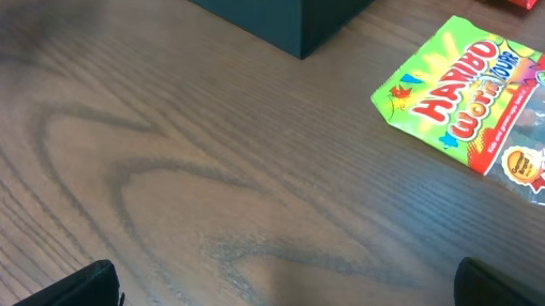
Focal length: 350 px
> If the robot kept only the right half of the image, would the gummy packet at [520, 113] still be visible?
(1) no
(2) yes
2
> Would at least one of these be false in the camera view: 'the gummy packet at [520, 113] is right of the gripper', 'the gripper is left of the gummy packet at [520, 113]'?
(1) no
(2) yes
1
